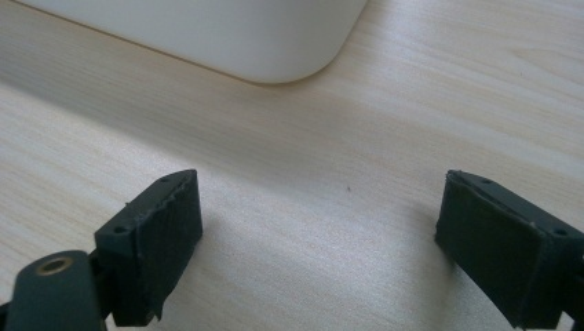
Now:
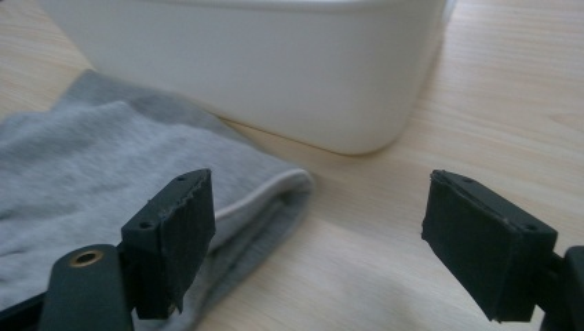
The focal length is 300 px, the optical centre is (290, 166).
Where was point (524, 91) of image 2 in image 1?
[484, 20]
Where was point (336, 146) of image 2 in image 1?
[247, 71]
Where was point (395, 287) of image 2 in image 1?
[310, 261]
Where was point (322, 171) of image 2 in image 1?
[228, 106]
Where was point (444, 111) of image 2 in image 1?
[391, 37]
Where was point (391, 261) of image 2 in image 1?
[308, 226]
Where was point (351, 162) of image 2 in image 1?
[269, 94]
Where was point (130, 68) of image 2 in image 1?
out of view
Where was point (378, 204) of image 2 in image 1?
[297, 151]
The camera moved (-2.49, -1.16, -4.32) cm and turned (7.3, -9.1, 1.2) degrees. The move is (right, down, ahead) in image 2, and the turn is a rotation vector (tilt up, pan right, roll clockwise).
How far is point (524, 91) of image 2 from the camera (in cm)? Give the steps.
In image 1: (484, 20)
Lens distortion: small
Corrected for the turn = (484, 20) rotated by (-7.3, 9.1, -1.2) degrees = (543, 46)
Shift in y = 46 - 91 = -45 px
Pixels from centre = 46 - 166 = -120 px
Depth = (focal length × move down - pixels from centre × move ahead) / shift = (300 × (-1.16) - (-120) × (-4.32)) / (-45) = (-348 - 518.4) / (-45) = -866.4 / (-45) = 19.3 cm
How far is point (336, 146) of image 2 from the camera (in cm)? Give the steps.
In image 1: (247, 71)
Lens distortion: small
Corrected for the turn = (247, 71) rotated by (-7.3, 9.1, -1.2) degrees = (294, 113)
Shift in x = 294 - 336 = -42 px
Pixels from centre = 294 - 290 = 4 px
Depth = (focal length × move right - pixels from centre × move ahead) / shift = (300 × (-2.49) - 4 × (-4.32)) / (-42) = (-747 - (-17.28)) / (-42) = -729.72 / (-42) = 17.4 cm
